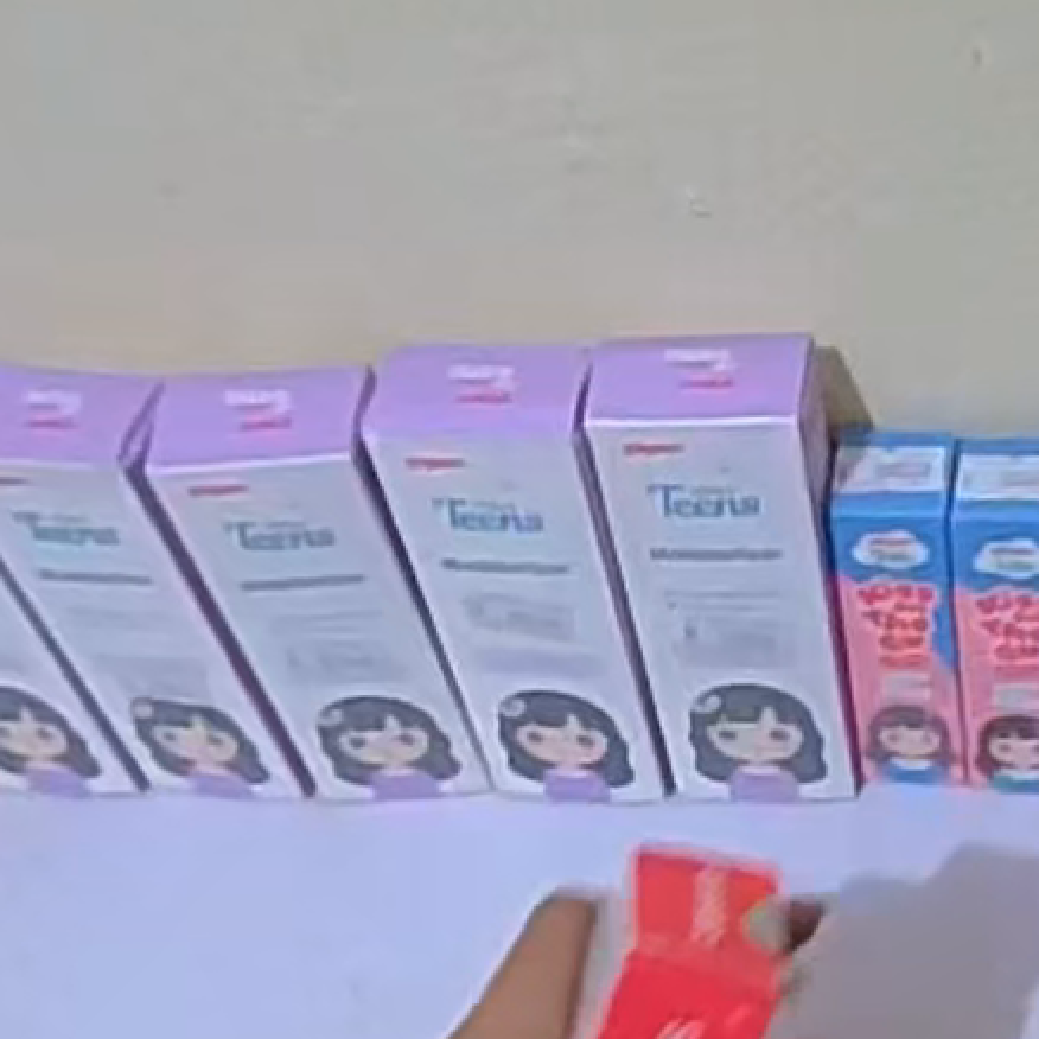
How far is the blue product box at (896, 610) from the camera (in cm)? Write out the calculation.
Endpoints: (887, 432), (900, 787)
Real span ~ 7.4 cm
Span in pixels = sqrt((900 - 887)**2 + (787 - 432)**2) = 355 px
Focal length ~ 1870 px
Distance = focal length * real span / span in pixels = 1870 * 7.4 / 355 = 39.0 cm
